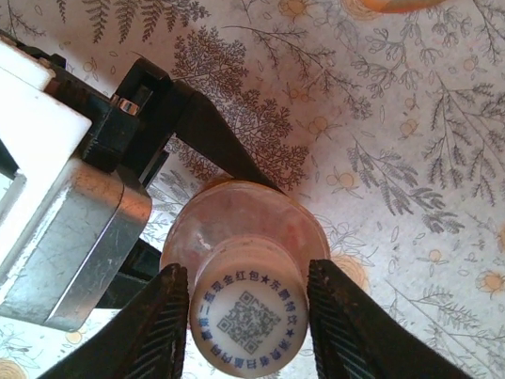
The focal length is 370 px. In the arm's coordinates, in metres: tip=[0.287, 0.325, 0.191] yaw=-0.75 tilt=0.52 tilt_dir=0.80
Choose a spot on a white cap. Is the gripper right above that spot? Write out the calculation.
White cap: at (247, 321)
Spot straight below the gripper: (248, 279)
Error right in the picture ≈ 0.000 m
Error up in the picture ≈ -0.008 m
Picture right, in the arm's axes = (cos(yaw), sin(yaw)) = (cos(-0.75), sin(-0.75)) = (0.732, -0.682)
Picture up, in the arm's axes = (-sin(yaw), cos(yaw)) = (0.682, 0.732)
Move = error right × picture right + error up × picture up = 0.000 × (0.732, -0.682) + (-0.008) × (0.682, 0.732) = (-0.005, -0.006) m
Goal = tip + move = (0.287, 0.325) + (-0.005, -0.006) = (0.282, 0.319) m
Distance to move = √((-0.005)² + (-0.006)²) = 0.008 m
Lined up (within 0.02 m)? 0.008 < 0.02, so yes
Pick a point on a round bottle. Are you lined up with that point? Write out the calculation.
Round bottle: at (240, 219)
Spot straight below the gripper: (248, 279)
Error right in the picture ≈ -0.002 m
Error up in the picture ≈ 0.011 m
Picture right, in the arm's axes = (cos(yaw), sin(yaw)) = (cos(-0.75), sin(-0.75)) = (0.732, -0.682)
Picture up, in the arm's axes = (-sin(yaw), cos(yaw)) = (0.682, 0.732)
Move = error right × picture right + error up × picture up = -0.002 × (0.732, -0.682) + 0.011 × (0.682, 0.732) = (0.006, 0.009) m
Goal = tip + move = (0.287, 0.325) + (0.006, 0.009) = (0.293, 0.334) m
Distance to move = √(0.006² + 0.009²) = 0.011 m
Lined up (within 0.02 m)? 0.011 < 0.02, so yes
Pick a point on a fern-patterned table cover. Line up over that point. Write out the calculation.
Fern-patterned table cover: at (390, 116)
Spot straight below the gripper: (248, 279)
Error right in the picture ≈ 0.112 m
Error up in the picture ≈ 0.070 m
Picture right, in the arm's axes = (cos(yaw), sin(yaw)) = (cos(-0.75), sin(-0.75)) = (0.732, -0.682)
Picture up, in the arm's axes = (-sin(yaw), cos(yaw)) = (0.682, 0.732)
Move = error right × picture right + error up × picture up = 0.112 × (0.732, -0.682) + 0.070 × (0.682, 0.732) = (0.130, -0.025) m
Goal = tip + move = (0.287, 0.325) + (0.130, -0.025) = (0.417, 0.300) m
Distance to move = √(0.130² + (-0.025)²) = 0.132 m
Lined up to begin with (within 0.02 m)? 0.132 ≥ 0.02, so no
